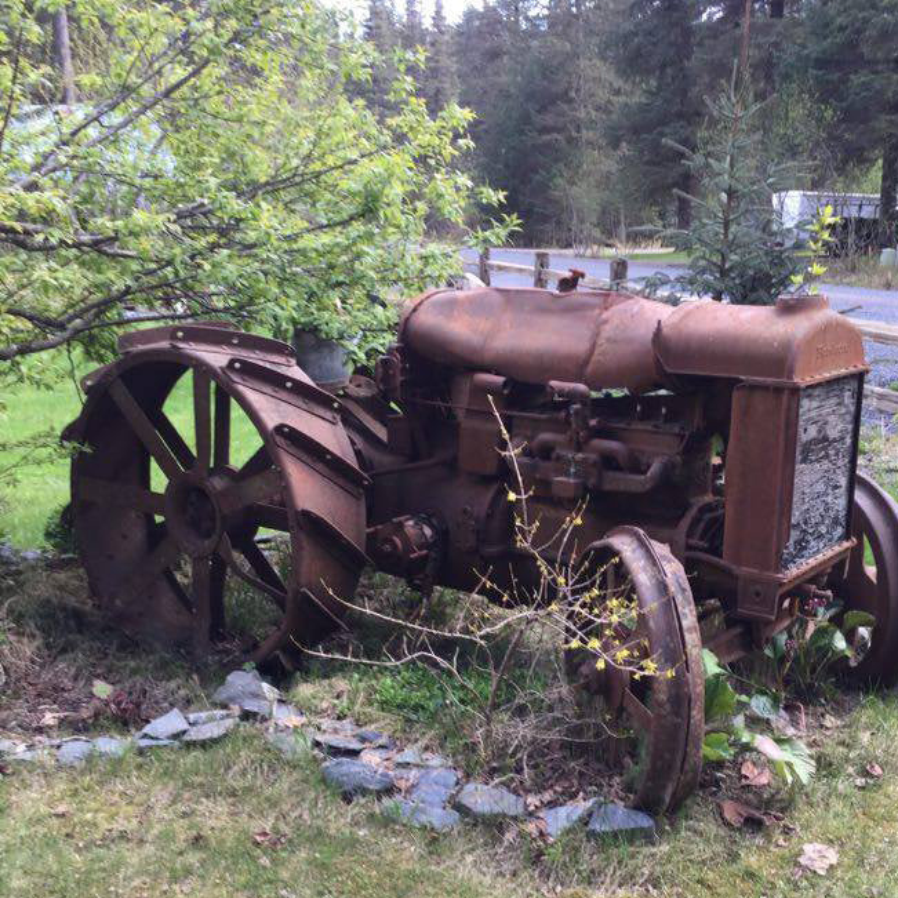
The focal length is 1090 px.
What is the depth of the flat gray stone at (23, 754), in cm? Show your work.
Edges: (0, 755), (41, 753)
True span ~ 14.9 cm
Span in pixels = sqrt((41 - 0)**2 + (755 - 753)**2) = 41 px
Depth = focal length * true span / span in pixels = 1090 * 14.9 / 41 = 396.1 cm
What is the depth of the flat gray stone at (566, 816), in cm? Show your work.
Edges: (538, 824), (595, 805)
True span ~ 19.0 cm
Span in pixels = sqrt((595 - 538)**2 + (824 - 805)**2) = 60 px
Depth = focal length * true span / span in pixels = 1090 * 19.0 / 60 = 345.2 cm
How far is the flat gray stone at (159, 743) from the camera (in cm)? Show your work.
Edges: (138, 741), (180, 744)
True span ~ 15.1 cm
Span in pixels = sqrt((180 - 138)**2 + (744 - 741)**2) = 42 px
Depth = focal length * true span / span in pixels = 1090 * 15.1 / 42 = 391.9 cm
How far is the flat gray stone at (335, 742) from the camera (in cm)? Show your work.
Edges: (312, 740), (364, 748)
True span ~ 18.8 cm
Span in pixels = sqrt((364 - 312)**2 + (748 - 740)**2) = 53 px
Depth = focal length * true span / span in pixels = 1090 * 18.8 / 53 = 386.6 cm
